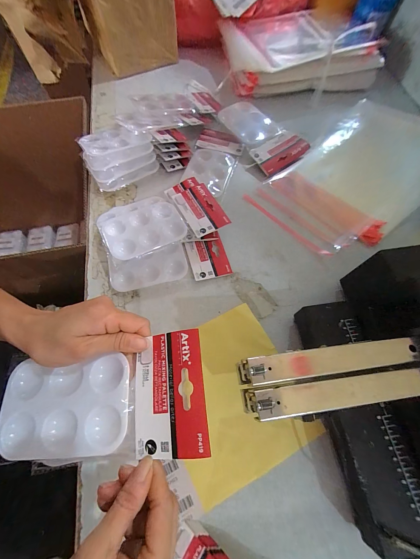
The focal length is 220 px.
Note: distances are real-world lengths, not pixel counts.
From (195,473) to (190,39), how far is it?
975 mm

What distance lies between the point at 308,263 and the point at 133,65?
2.205ft

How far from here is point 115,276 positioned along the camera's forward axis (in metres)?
0.354

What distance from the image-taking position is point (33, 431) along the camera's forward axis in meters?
0.186

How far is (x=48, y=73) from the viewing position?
66.2 centimetres

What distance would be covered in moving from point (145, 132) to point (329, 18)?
62.3cm

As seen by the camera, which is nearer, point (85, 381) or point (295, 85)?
point (85, 381)

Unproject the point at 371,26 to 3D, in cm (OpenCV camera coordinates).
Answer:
(35.1, -55.0, 54.6)

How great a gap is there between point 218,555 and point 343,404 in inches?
8.13

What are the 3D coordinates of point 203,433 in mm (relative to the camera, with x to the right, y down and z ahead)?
(-5, 122, 169)

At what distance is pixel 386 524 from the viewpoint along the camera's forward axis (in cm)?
21.4

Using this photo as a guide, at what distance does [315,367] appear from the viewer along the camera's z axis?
0.706ft

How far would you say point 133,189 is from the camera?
447 mm

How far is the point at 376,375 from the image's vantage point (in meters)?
0.219

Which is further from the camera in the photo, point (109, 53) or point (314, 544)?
point (109, 53)

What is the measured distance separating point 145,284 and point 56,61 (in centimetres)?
73.4

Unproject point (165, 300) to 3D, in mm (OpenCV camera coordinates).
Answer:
(-70, 35, 351)

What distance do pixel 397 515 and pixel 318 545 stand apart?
91 mm

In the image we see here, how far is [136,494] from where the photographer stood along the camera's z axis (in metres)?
0.149

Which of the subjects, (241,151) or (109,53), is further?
(109,53)

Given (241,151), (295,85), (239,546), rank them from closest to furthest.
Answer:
1. (239,546)
2. (241,151)
3. (295,85)

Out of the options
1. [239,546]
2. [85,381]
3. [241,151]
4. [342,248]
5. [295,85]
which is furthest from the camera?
[295,85]

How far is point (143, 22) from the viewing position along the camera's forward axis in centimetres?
53.2
